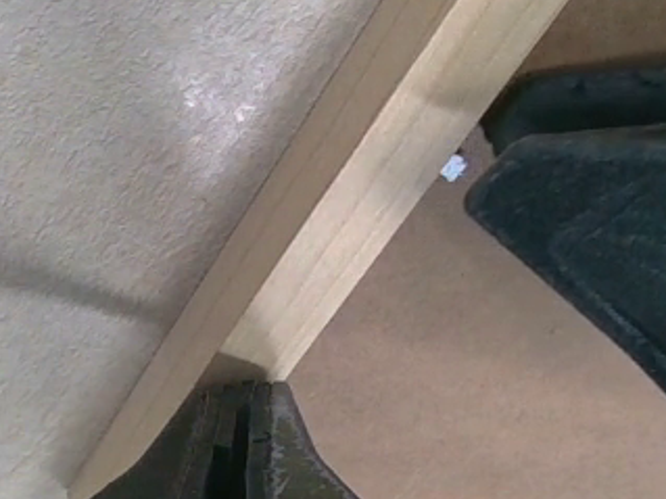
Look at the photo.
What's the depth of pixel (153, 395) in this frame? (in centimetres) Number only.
15.6

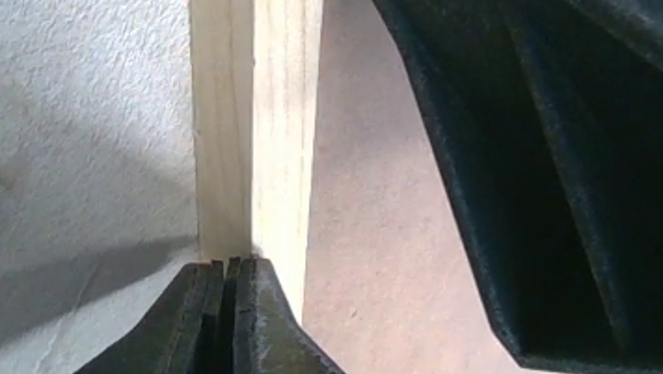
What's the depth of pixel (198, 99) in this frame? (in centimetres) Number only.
13.3

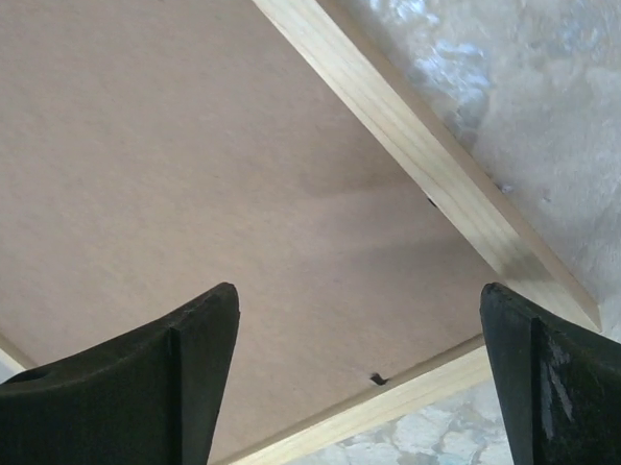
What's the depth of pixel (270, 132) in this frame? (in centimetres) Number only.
17.5

